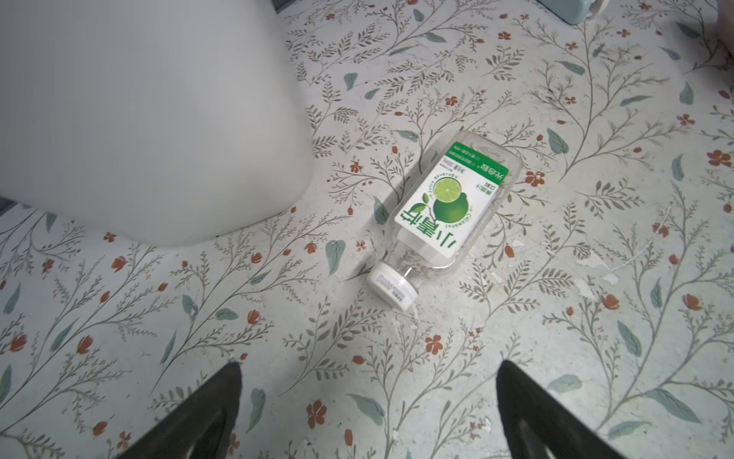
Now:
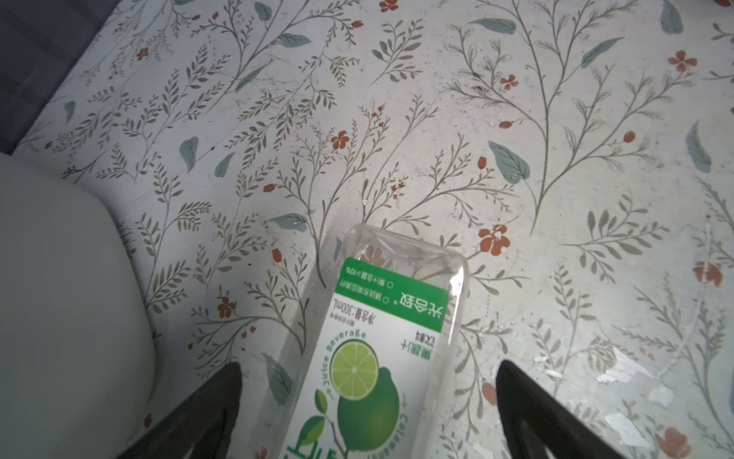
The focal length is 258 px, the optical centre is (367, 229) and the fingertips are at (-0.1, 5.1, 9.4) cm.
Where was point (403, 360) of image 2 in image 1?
[475, 192]
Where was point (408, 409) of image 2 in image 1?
[472, 212]
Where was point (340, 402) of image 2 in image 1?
[436, 201]
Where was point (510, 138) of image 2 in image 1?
[561, 129]
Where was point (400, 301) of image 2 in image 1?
[480, 167]
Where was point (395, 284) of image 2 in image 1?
[480, 159]
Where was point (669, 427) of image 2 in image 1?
[610, 294]
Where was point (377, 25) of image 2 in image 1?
[493, 45]
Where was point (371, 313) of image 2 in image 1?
[463, 168]
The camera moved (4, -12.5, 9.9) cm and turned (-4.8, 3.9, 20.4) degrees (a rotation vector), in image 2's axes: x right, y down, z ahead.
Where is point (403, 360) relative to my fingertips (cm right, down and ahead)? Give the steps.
In image 1: (475, 192)
Lens distortion: small
With the camera's turn undone = (475, 192) rotated by (4.8, -3.9, -20.4) degrees = (434, 139)
Parallax in y = 139 - 360 = -221 px
Pixels from centre = 139 - 229 = -90 px
Depth = (focal length · move down - pixels from centre · move ahead) / parallax = (258 · (-12.5) - (-90) · 9.9) / (-221) = (-3225 - (-891)) / (-221) = -2334 / (-221) = 10.6 cm
Right of the camera ≈ 1.4 cm
Down from the camera ≈ 5.0 cm
From the fingertips = (right, down, depth) - fingertips = (1.4, 5.0, 10.6) - (-0.1, 5.1, 9.4) = (1.5, -0.1, 1.2) cm
Between the fingers? maybe
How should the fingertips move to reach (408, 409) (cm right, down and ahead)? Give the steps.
In image 1: (472, 212)
Lens distortion: small
With the camera's turn undone = (472, 212) rotated by (4.8, -3.9, -20.4) degrees = (438, 159)
Parallax in y = 159 - 409 = -250 px
Pixels from centre = 159 - 229 = -70 px
Depth = (focal length · move down - pixels from centre · move ahead) / parallax = (258 · (-12.5) - (-70) · 9.9) / (-250) = (-3225 - (-693)) / (-250) = -2532 / (-250) = 10.1 cm
Right of the camera ≈ 1.6 cm
Down from the camera ≈ 6.6 cm
From the fingertips = (right, down, depth) - fingertips = (1.6, 6.6, 10.1) - (-0.1, 5.1, 9.4) = (1.7, 1.5, 0.7) cm
Between the fingers? maybe
